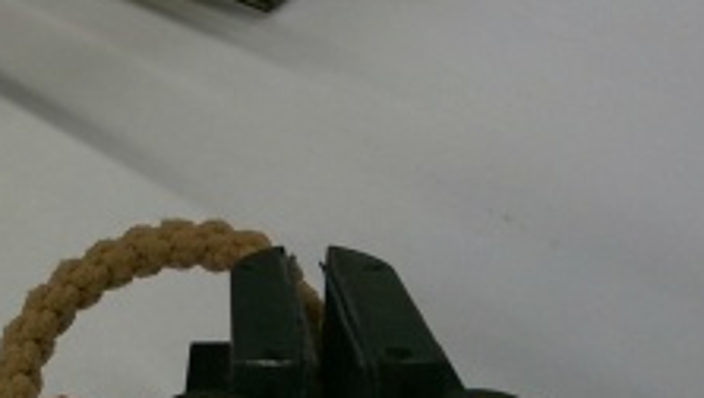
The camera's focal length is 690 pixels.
**Next: point [266, 77] or point [509, 241], which is closer to the camera?
A: point [509, 241]
B: point [266, 77]**
A: point [509, 241]

**Which is more close to camera, point [367, 393] or point [642, 273]?
A: point [642, 273]
B: point [367, 393]**
B: point [367, 393]

**How much is the distance from point [513, 244] to point [642, 273]?
A: 3.5 cm
B: 2.0 cm
C: 1.2 cm
D: 6.0 cm**
A: 3.5 cm

**What's the camera's distance to point [531, 238]?
A: 21.1 cm
B: 40.7 cm
C: 10.9 cm
D: 78.5 cm**
A: 21.1 cm

**What is the depth value of point [490, 266]?
A: 35.4 cm
B: 20.4 cm
C: 6.7 cm
D: 11.7 cm**
B: 20.4 cm

**Find the depth of point [513, 244].
A: 3.6 cm
B: 11.6 cm
C: 20.9 cm
D: 6.5 cm**
C: 20.9 cm

**Find the distance between point [266, 77] and point [531, 238].
A: 20.9 cm
B: 11.0 cm
C: 39.6 cm**
B: 11.0 cm

